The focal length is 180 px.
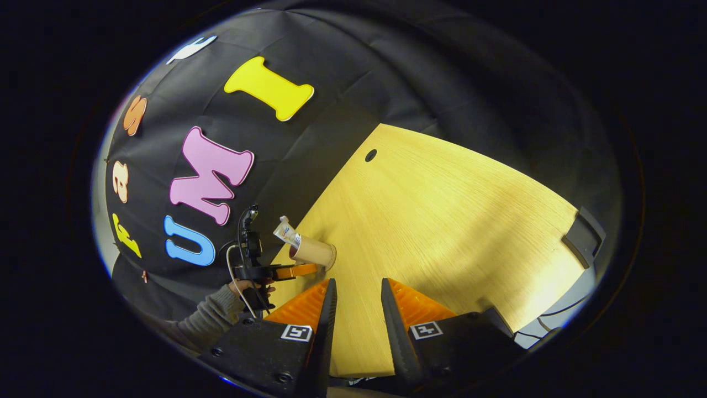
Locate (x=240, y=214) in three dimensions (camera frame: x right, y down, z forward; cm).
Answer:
(-46.3, 4.8, 61.3)

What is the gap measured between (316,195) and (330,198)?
0.117 meters

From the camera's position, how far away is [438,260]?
224 mm

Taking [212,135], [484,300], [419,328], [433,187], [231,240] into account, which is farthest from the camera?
[231,240]

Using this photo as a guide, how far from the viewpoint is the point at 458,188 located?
0.816 feet

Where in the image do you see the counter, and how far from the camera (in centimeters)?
[441,221], 25.1 centimeters

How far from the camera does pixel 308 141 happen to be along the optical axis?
565 millimetres

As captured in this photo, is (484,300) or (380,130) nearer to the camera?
(484,300)

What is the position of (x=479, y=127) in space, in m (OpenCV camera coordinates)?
(0.431, -0.295, 0.441)

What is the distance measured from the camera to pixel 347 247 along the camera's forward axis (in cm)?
41.5

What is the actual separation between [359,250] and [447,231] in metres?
0.203

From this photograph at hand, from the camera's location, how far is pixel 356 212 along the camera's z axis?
17.97 inches

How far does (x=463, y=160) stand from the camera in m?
0.260

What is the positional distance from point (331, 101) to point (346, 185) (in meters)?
0.334

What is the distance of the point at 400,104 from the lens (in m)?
0.548

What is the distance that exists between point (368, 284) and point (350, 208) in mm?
248

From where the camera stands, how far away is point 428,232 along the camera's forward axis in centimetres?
26.3

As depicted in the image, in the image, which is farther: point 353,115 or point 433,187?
point 353,115
